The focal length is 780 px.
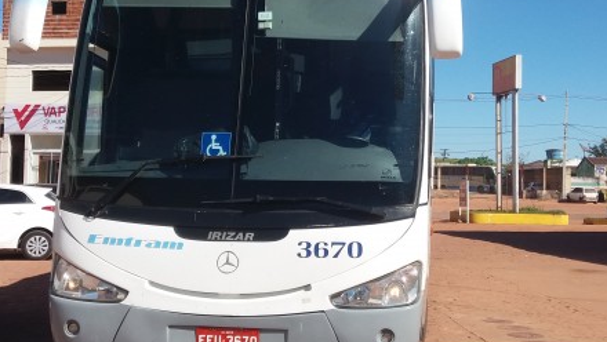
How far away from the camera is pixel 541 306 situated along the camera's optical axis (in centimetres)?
1061

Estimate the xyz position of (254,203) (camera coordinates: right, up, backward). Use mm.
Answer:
(-281, -186, -4558)

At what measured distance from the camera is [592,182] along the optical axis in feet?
252

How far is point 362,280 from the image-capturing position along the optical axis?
4475 millimetres

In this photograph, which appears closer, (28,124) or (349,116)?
(349,116)

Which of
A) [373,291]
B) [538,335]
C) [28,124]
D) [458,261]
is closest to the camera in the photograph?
[373,291]

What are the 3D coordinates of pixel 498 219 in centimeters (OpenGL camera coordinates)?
(796, -200, -3168)

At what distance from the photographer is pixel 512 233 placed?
25278 mm

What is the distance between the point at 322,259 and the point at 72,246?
4.94ft

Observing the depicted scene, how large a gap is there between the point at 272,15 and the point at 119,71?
1.07 metres

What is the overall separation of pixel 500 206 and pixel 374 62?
32196mm

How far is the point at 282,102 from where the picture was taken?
4938mm

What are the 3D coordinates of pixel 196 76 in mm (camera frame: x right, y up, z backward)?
(-681, 604, -5039)

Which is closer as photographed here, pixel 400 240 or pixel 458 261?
pixel 400 240

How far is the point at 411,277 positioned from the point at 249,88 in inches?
60.6

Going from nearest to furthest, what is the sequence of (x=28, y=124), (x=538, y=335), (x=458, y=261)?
(x=538, y=335) < (x=458, y=261) < (x=28, y=124)

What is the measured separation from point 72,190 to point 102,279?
62 cm

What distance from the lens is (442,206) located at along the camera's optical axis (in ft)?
168

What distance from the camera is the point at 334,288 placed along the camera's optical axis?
4.47m

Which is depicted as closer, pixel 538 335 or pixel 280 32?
pixel 280 32

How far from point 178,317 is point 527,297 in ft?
26.7

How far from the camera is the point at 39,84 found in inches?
1281

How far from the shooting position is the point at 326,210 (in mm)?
4543
